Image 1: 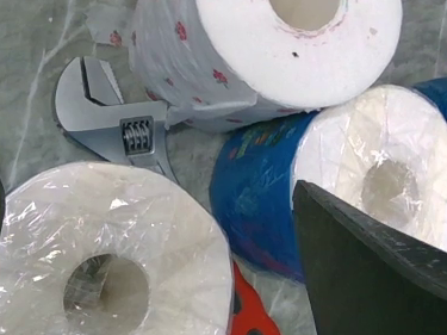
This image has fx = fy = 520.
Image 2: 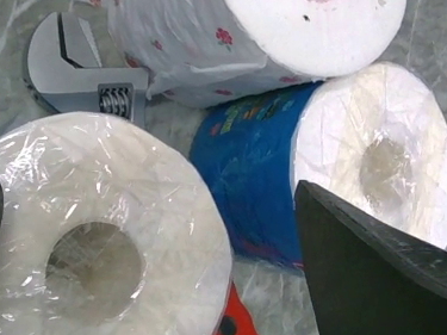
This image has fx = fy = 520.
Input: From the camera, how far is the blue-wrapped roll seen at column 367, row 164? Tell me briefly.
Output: Maybe 0.249 meters.
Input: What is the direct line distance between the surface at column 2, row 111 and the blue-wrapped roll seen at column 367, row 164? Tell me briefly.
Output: About 0.183 meters, straight-line.
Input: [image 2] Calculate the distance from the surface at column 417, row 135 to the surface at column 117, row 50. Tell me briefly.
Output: Best guess: 0.166 meters.
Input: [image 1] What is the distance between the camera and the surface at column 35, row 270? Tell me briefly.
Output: Roughly 0.192 meters.
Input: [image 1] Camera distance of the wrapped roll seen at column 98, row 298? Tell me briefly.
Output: It's 0.202 meters away.
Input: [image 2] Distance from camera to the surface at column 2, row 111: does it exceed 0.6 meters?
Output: no
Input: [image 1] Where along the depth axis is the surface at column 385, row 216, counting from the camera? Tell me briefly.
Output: It's roughly 0.263 meters from the lens.
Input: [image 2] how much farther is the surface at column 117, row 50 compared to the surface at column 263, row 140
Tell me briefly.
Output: That's about 0.042 meters.
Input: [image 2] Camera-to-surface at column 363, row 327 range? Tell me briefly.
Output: Around 0.106 meters.
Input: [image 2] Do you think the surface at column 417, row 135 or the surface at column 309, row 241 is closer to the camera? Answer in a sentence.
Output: It looks like the surface at column 309, row 241 is nearer.
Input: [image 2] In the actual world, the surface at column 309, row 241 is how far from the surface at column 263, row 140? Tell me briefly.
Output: They're about 0.111 meters apart.
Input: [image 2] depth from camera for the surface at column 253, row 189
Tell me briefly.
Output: Estimated at 0.252 meters.
